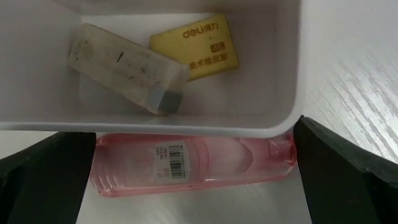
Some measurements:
Operator: What's the grasp width for the grey-white eraser block at pixel (127, 69)?
Robot: 2.0 centimetres
